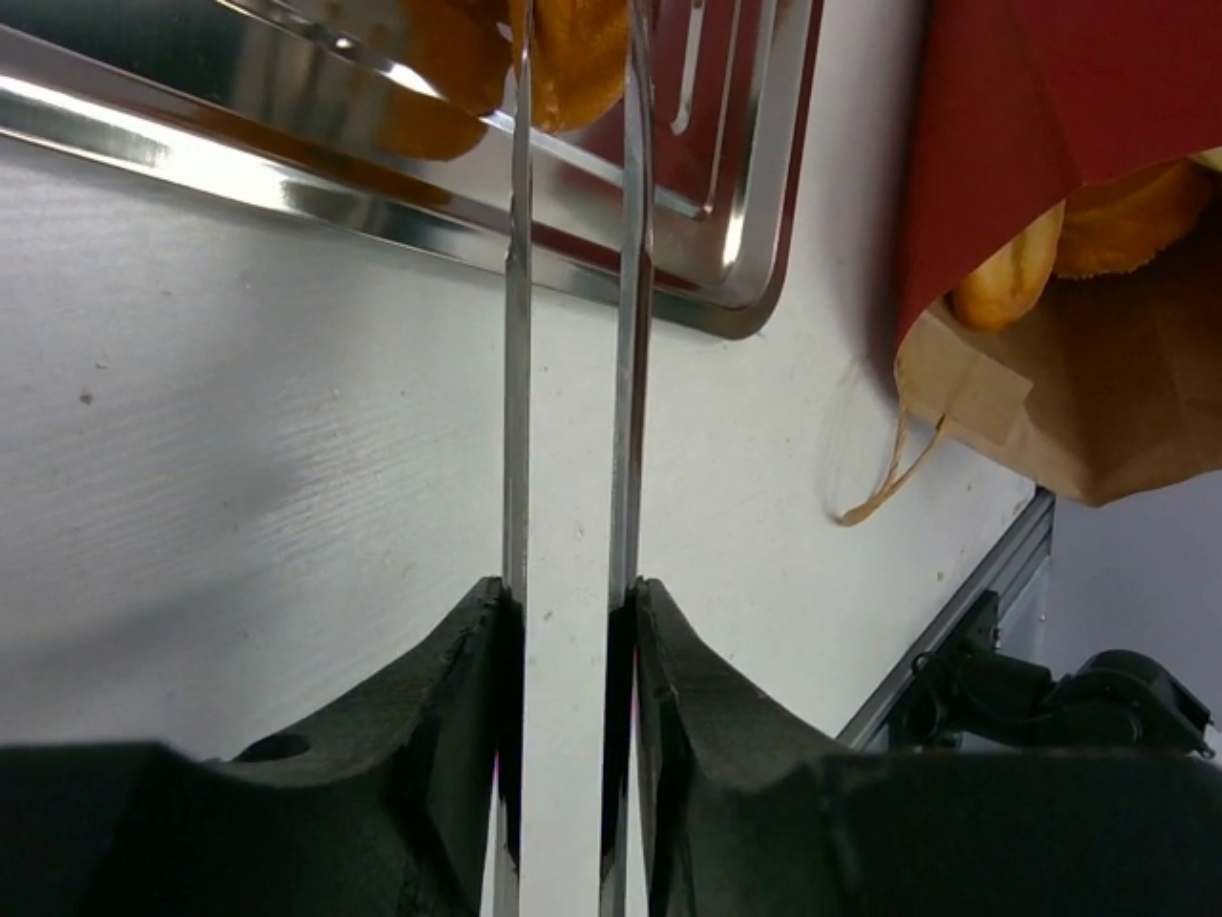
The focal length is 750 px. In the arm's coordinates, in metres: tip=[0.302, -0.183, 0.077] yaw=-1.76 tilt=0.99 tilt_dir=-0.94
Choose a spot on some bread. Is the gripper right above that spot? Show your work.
Bread: at (1003, 287)
Going straight down, the gripper lands at: (393, 521)
Offset right in the image ≈ 0.367 m
Offset up in the image ≈ 0.075 m
Image right, in the arm's axes = (cos(yaw), sin(yaw)) = (cos(-1.76), sin(-1.76)) = (-0.188, -0.982)
Image up, in the arm's axes = (-sin(yaw), cos(yaw)) = (0.982, -0.188)
Move = offset right · image right + offset up · image up = 0.367 · (-0.188, -0.982) + 0.075 · (0.982, -0.188) = (0.005, -0.374) m
Goal = tip + move = (0.302, -0.183) + (0.005, -0.374) = (0.307, -0.557) m
Length of the move = √(0.005² + (-0.374)²) = 0.374 m
Lined up (within 0.02 m)? 0.374 ≥ 0.02, so no
